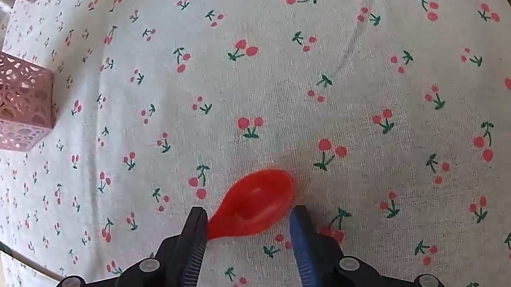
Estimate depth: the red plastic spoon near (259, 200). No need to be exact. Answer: 12 centimetres
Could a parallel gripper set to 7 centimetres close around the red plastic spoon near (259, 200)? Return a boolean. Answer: True
